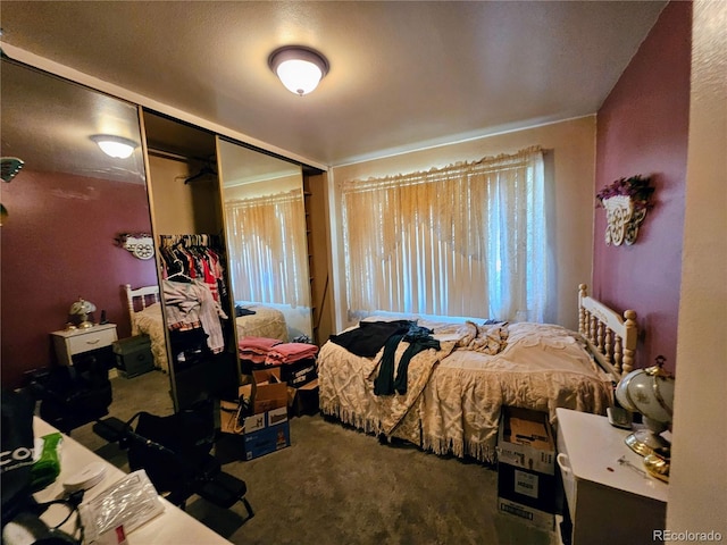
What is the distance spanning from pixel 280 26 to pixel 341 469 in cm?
256

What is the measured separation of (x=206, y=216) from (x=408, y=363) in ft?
6.83

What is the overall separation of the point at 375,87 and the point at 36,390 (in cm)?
241

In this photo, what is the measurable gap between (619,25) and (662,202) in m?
0.90

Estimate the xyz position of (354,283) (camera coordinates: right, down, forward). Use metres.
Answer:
(-0.11, 0.14, 3.60)

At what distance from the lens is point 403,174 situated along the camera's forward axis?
3.22 meters

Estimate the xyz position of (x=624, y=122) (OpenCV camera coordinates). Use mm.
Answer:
(1657, -957, 1759)

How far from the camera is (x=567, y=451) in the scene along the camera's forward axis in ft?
3.67

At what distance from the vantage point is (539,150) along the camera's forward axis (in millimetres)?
2508

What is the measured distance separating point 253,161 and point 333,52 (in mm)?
1595

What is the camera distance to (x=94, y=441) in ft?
5.05

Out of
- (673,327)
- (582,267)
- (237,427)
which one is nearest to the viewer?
(673,327)

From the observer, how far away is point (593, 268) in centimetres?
245

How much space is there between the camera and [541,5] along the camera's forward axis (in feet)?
4.01

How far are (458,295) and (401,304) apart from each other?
2.22 ft

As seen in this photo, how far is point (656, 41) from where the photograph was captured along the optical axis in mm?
1345

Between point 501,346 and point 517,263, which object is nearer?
point 501,346

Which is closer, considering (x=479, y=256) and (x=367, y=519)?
(x=367, y=519)

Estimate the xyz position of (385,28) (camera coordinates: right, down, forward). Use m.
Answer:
(0.11, -1.18, 1.34)

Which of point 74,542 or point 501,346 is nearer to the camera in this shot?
point 74,542

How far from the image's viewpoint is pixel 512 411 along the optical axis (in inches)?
74.1

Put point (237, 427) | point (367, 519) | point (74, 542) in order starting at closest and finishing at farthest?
point (74, 542) → point (367, 519) → point (237, 427)

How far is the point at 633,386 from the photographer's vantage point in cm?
107
